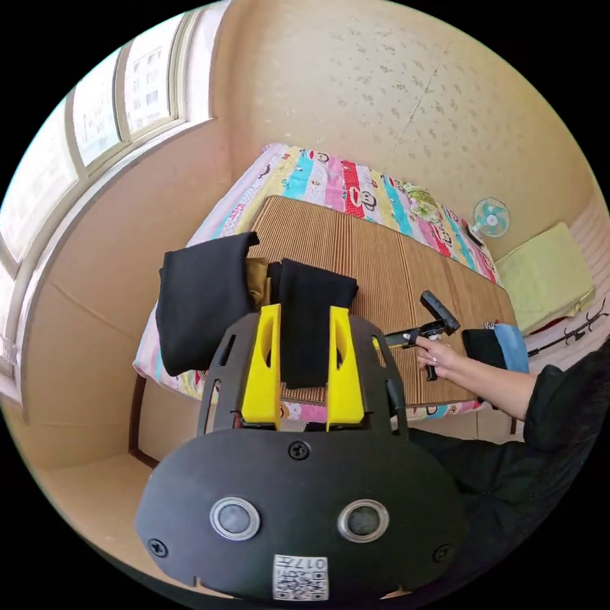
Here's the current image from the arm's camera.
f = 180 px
(1) Can you tell how far the spot at pixel (427, 316) is from the camera? Write numbers in words.
Solution: Six hundred forty-nine millimetres
(2) which of the spot at pixel (412, 353) and the spot at pixel (264, 270) does the camera see from farther away
Solution: The spot at pixel (412, 353)
(3) If I'm looking through this camera, how far away is the mustard cloth at pixel (258, 280)? Write numbers in words.
Solution: Four hundred forty-two millimetres
(4) how far away is the spot at pixel (254, 270) from the camera in this shot
Write numbers in words.
Solution: Four hundred fifty millimetres
